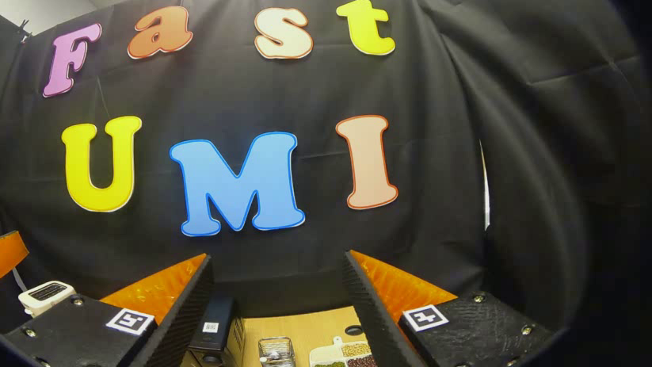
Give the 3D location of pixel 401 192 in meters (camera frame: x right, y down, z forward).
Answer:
(0.220, 0.033, 0.718)

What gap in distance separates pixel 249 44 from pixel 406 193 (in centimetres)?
66.1

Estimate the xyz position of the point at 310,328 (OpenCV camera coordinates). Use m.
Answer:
(-0.015, 0.460, 0.599)

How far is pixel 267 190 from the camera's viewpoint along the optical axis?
630mm

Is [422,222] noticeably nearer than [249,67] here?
No

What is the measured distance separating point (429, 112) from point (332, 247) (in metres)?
0.523

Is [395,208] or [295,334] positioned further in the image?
[395,208]

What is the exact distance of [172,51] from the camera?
1.741 ft

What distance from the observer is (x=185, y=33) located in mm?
532

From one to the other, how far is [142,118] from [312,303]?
778 millimetres

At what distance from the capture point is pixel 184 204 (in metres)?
0.583

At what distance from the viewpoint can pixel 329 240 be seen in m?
0.680

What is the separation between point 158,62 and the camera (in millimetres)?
523

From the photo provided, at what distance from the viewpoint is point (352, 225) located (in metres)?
0.692

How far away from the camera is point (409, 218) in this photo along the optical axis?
0.732m

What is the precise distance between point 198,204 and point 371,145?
498 mm

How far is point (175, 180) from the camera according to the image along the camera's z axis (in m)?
0.572

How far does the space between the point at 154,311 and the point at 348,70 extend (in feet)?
2.428

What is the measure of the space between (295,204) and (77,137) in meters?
0.700

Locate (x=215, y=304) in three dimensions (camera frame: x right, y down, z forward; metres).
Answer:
(-0.228, 0.324, 0.476)
